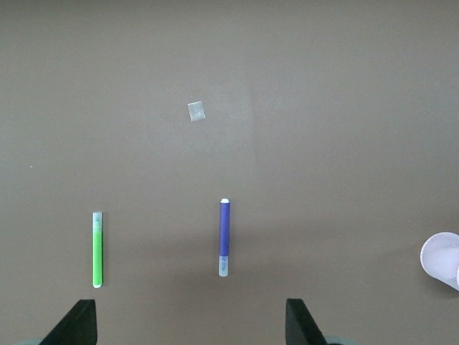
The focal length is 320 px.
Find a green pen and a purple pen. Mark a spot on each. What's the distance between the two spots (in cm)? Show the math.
Green pen: pixel (97, 214), depth ≈ 55.5 cm
Purple pen: pixel (224, 204), depth ≈ 54.3 cm
Gap in the image plane ≈ 22.0 cm
Depth gap = 55.5 - 54.3 = 1.2 cm
Distance = sqrt(gap in the image plane^2 + depth gap^2) = sqrt(22.0^2 + 1.2^2) = 22.0 cm
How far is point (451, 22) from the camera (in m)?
0.517
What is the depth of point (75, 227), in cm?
56.0
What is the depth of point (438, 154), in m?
0.530
